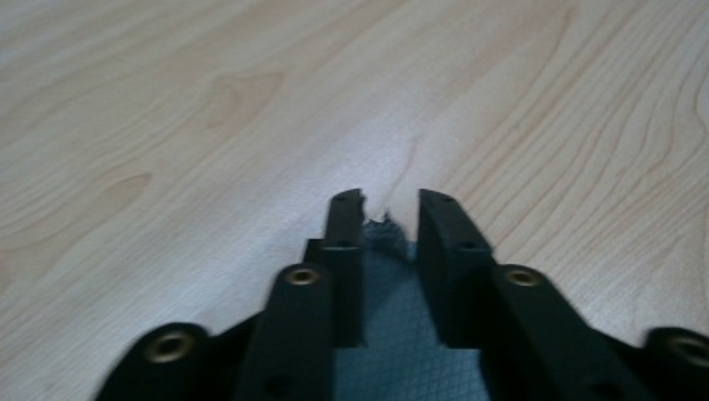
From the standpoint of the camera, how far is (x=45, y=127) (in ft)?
0.461

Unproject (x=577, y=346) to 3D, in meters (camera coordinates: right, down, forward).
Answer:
(0.033, 0.022, 0.053)

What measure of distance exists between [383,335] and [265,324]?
6.5 cm

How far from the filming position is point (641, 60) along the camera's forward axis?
16.4 centimetres

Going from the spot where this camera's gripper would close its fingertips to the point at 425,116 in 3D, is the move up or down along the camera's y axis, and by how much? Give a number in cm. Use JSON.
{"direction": "up", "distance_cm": 4.1}

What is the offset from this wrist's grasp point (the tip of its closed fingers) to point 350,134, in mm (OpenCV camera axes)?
(-12, -33, 31)

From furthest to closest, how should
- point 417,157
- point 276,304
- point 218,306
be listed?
point 417,157
point 218,306
point 276,304

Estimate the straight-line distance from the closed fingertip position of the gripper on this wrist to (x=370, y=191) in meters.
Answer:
0.024

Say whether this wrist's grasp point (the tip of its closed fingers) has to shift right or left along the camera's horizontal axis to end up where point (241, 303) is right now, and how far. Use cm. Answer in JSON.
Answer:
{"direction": "left", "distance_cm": 4.7}

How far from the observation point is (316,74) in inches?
6.09

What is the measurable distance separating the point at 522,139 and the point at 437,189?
0.043m

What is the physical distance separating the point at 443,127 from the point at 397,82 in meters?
0.029

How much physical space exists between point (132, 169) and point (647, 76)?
220mm

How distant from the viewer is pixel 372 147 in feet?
0.464

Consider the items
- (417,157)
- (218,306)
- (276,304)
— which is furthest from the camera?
(417,157)

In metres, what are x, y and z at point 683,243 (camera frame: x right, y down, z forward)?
(0.120, 0.016, 0.130)

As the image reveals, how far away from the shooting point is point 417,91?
0.502 feet

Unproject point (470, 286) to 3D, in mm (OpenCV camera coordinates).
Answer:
(25, 18, 77)

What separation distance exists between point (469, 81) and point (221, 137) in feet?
0.348

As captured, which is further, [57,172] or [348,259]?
[57,172]

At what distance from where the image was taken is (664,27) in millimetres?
172

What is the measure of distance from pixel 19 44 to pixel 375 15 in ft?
0.513

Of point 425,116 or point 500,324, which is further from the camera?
point 425,116

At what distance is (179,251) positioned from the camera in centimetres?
12.3

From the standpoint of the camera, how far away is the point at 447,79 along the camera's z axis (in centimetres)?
15.6

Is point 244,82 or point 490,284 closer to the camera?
point 490,284

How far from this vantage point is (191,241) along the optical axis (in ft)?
0.410
